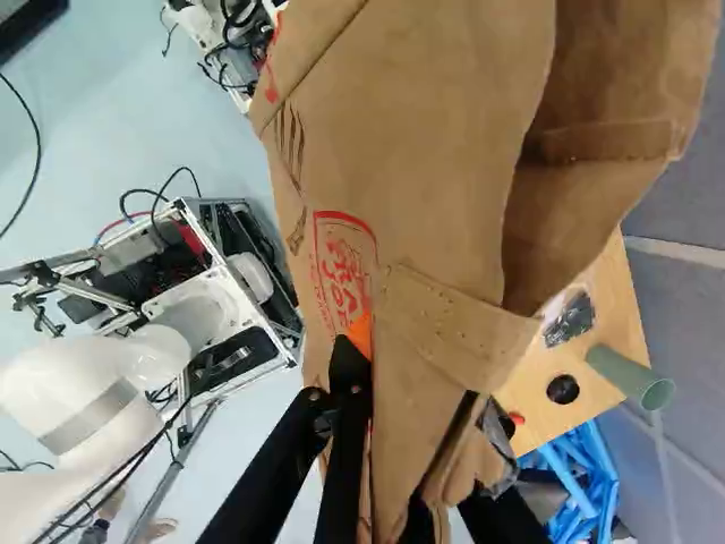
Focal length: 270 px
Checking: how far is the surface at x=350, y=500 from the surface at x=681, y=416? No need to be exact. Don't use digits. One hundred thirty-eight centimetres.
Depth to the surface at x=681, y=416, please. No need to be exact. Don't use digits. Eighty-eight centimetres.
In this image, is the surface at x=120, y=107 over 50 centimetres away from the camera? Answer yes or no. Yes.
Distance of the surface at x=528, y=396 from the lens? No need to be exact. Don't use digits. Seventy-eight centimetres.
So which is further, the surface at x=350, y=500 or the surface at x=236, y=306? The surface at x=236, y=306.
Tell me the distance from the viewpoint to the surface at x=218, y=153. No need to be exact. Don't use digits. One hundred twelve centimetres.
Tell me how far into the scene the surface at x=220, y=129 sits, measured from the camera. No need to be exact. Don't use digits. One hundred nine centimetres.
Tell me the distance between the surface at x=120, y=107 and the surface at x=528, y=396. No need to be exact. Don't use digits. One hundred seventy-eight centimetres.
